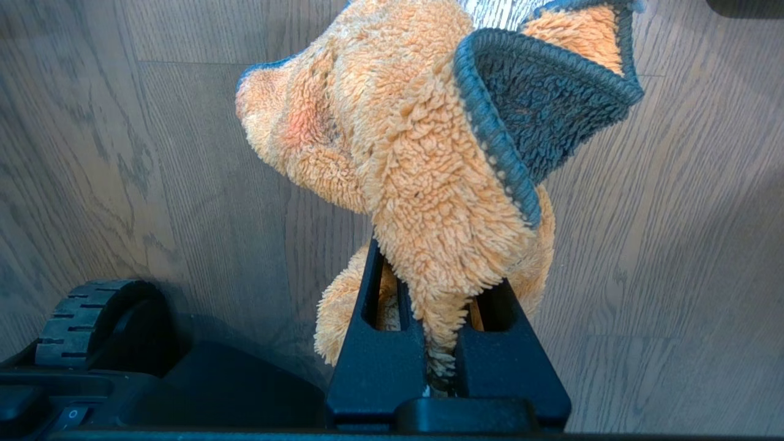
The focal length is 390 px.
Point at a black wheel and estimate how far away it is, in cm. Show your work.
Location: (80, 326)
Endpoints: (68, 294), (107, 339)
Span in the image = sqrt((107 - 68)^2 + (339 - 294)^2) = 60 px
Real span: about 6.2 cm
Distance from the camera = focal length * real span / span in the image = 390 * 6.2 / 60 = 40.3 cm
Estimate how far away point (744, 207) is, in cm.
39.1
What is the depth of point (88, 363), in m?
0.37
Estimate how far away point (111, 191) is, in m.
0.43
